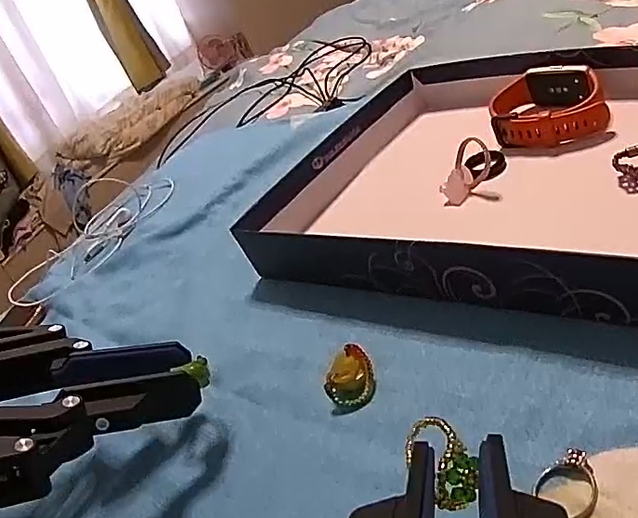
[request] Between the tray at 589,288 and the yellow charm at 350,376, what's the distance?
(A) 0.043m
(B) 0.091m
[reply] (B)
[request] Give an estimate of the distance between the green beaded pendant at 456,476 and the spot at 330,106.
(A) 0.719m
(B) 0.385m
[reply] (A)
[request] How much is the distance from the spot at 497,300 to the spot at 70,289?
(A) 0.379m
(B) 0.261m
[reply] (A)
